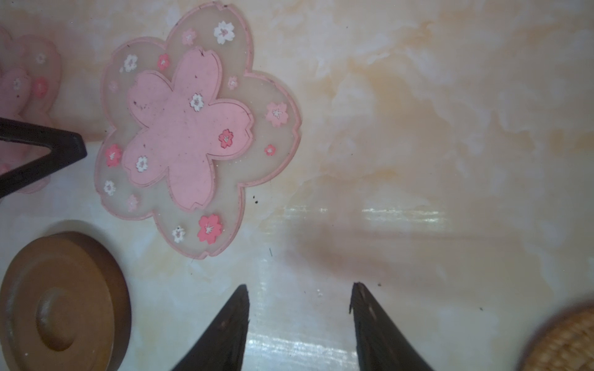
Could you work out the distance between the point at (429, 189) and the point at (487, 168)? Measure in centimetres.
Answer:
2.9 cm.
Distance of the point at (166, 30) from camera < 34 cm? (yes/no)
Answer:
Yes.
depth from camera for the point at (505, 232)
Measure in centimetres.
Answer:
10.3 cm.
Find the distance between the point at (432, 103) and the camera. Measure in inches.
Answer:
4.4 in.
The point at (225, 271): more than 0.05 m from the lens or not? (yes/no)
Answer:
Yes.
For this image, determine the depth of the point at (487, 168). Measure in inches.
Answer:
4.2 in.
